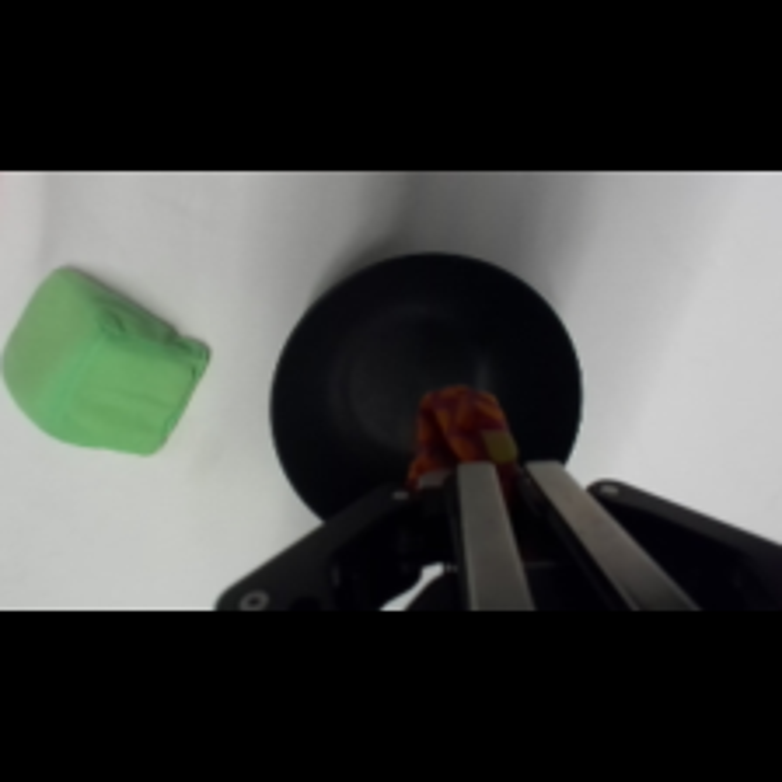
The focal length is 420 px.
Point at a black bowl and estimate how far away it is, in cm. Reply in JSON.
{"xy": [350, 382], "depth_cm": 28.1}
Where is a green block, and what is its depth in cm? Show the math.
Position in the image: (89, 364)
Edges: (59, 439), (134, 310)
Size in the image = √((134 - 59)² + (439 - 310)²) = 149 px
Physical size ≈ 8.5 cm
Distance = focal length × physical size / size in the image = 420 × 8.5 / 149 = 24.0 cm
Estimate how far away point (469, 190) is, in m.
0.261
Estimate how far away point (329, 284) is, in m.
0.268
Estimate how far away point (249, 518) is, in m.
0.305
